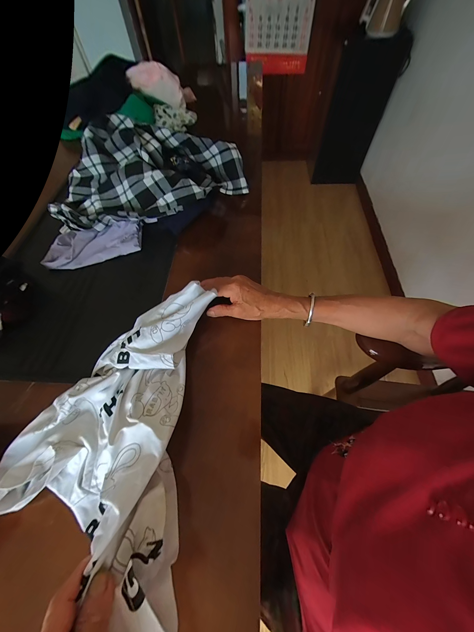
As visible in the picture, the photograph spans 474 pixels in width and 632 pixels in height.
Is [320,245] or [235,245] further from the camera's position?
[320,245]

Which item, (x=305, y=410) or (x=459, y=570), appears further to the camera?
(x=305, y=410)

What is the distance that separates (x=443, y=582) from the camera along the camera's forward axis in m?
0.152

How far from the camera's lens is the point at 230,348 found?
38.4 centimetres

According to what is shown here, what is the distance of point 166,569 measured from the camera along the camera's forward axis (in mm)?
215

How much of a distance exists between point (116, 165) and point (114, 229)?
0.152 metres

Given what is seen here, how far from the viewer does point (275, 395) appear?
1.840 ft

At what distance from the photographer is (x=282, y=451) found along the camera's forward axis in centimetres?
51.3

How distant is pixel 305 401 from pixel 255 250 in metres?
0.360

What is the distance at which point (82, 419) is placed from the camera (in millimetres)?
323

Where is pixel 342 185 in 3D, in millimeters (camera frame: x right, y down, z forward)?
(738, -918, 1635)

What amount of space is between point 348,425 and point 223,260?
1.394 ft

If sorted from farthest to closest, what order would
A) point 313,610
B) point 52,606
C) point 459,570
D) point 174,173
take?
point 174,173, point 313,610, point 52,606, point 459,570

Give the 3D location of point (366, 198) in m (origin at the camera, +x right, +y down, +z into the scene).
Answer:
(0.849, -0.767, 1.523)

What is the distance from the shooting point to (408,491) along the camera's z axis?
0.204 m

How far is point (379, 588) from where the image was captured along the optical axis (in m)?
0.181

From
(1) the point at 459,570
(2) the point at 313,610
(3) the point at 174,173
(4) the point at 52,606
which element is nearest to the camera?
(1) the point at 459,570

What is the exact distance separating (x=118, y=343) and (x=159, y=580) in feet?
0.865

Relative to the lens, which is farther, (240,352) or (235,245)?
(235,245)

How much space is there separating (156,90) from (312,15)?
4.119 ft

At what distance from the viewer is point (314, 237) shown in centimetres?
148.0

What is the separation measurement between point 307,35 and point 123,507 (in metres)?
2.144

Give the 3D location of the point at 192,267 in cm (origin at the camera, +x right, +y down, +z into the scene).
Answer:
(-10.5, -11.2, 54.3)
